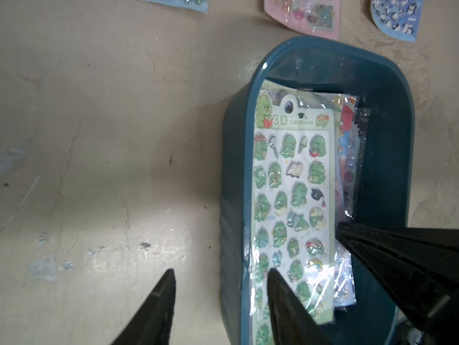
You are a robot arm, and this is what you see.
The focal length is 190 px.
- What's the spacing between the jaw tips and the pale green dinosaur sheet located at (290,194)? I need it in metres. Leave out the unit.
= 0.100
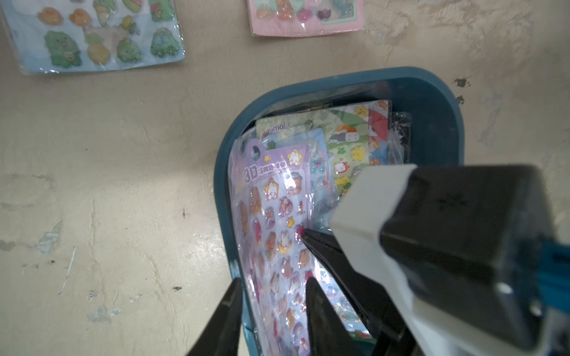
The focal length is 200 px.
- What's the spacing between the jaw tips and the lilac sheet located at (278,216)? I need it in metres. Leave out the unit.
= 0.063
